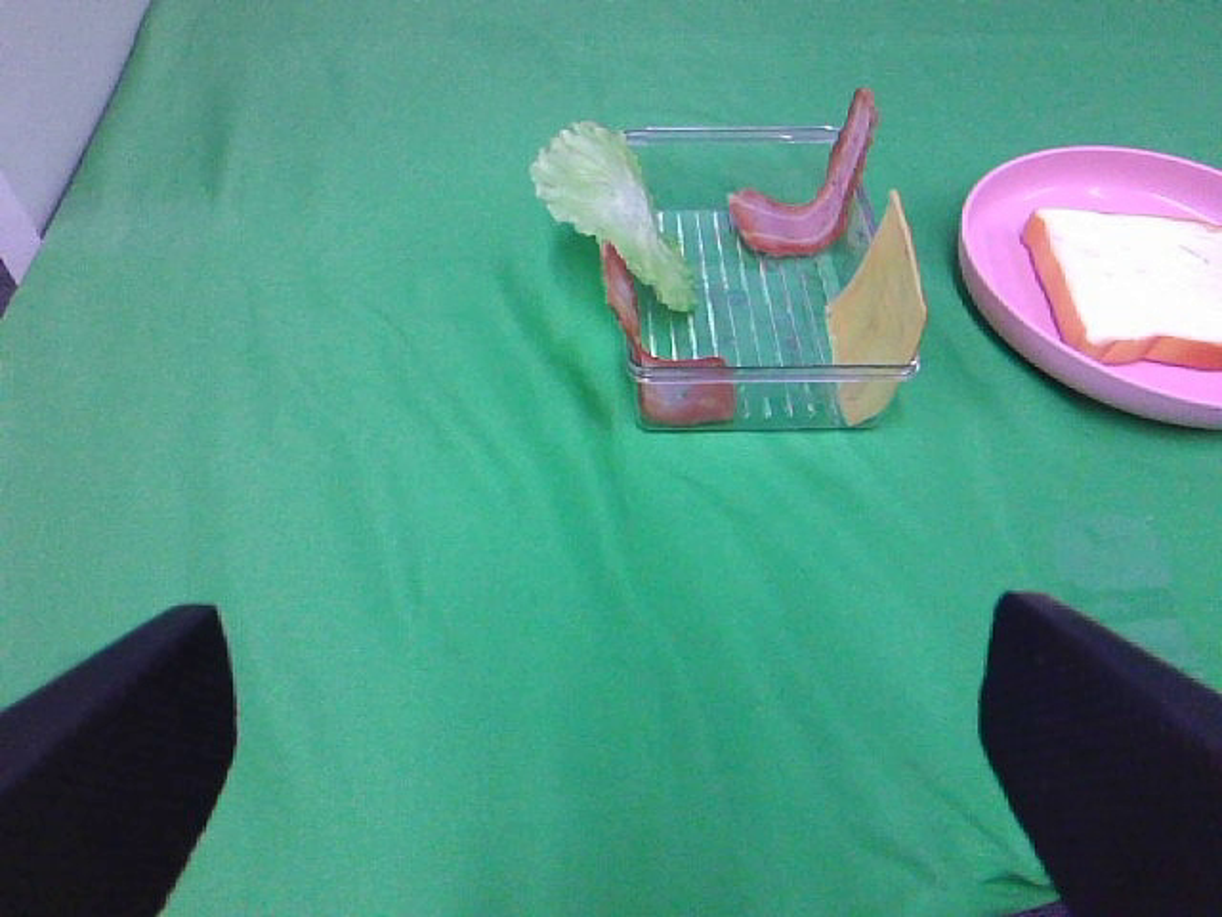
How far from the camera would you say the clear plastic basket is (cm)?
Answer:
51.1 cm
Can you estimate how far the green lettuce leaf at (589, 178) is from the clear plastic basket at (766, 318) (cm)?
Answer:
12.1 cm
